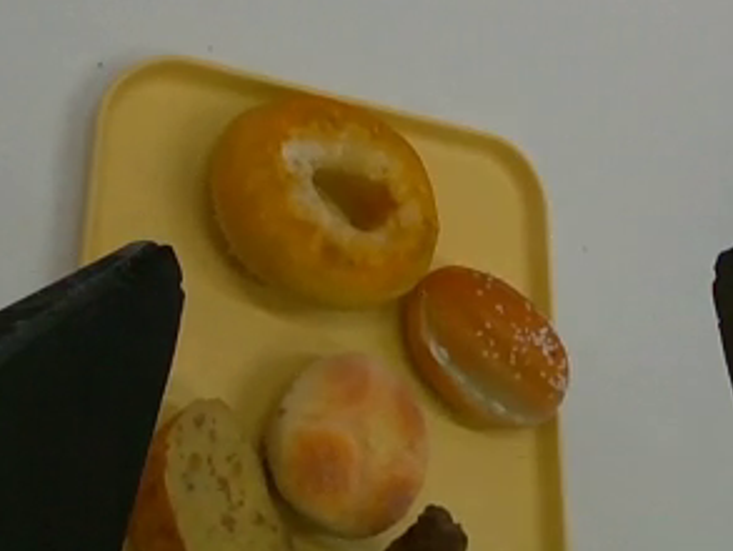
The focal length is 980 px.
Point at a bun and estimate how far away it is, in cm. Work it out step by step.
Position in the image: (484, 341)
Opposite edges: (419, 284), (551, 417)
Apparent size = sqrt((551 - 419)**2 + (417 - 284)**2) = 187 px
Real size ~ 8.1 cm
Distance = focal length * real size / apparent size = 980 * 8.1 / 187 = 42.4 cm
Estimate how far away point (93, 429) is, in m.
0.118
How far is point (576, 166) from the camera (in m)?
0.526
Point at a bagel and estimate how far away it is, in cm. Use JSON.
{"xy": [323, 196], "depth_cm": 38.3}
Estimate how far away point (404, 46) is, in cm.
47.4
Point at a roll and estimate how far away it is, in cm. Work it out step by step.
Position in the image: (346, 444)
Opposite edges: (290, 506), (405, 391)
Apparent size = sqrt((405 - 290)**2 + (506 - 391)**2) = 163 px
Real size ~ 5.9 cm
Distance = focal length * real size / apparent size = 980 * 5.9 / 163 = 35.5 cm
